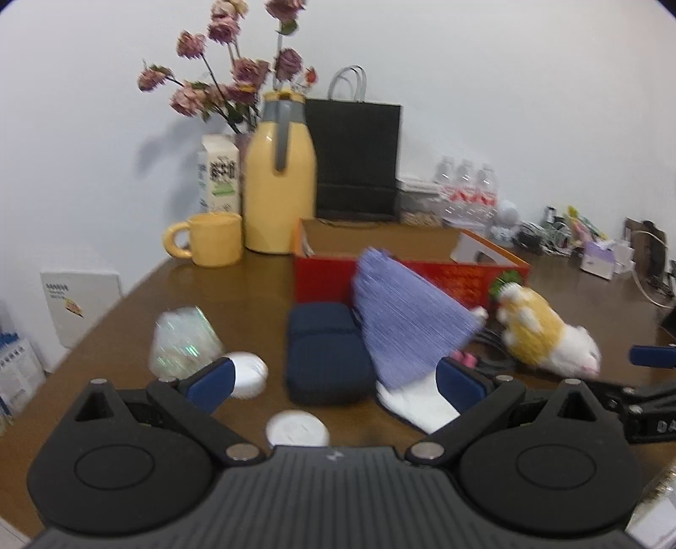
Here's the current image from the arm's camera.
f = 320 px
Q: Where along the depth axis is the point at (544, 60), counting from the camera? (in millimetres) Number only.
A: 657
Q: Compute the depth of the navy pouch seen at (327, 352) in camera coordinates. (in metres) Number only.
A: 0.259
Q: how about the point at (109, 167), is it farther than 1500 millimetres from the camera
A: nope
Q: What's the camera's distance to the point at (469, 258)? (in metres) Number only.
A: 0.559
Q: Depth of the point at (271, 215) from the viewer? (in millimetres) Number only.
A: 561
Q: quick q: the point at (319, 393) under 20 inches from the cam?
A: yep
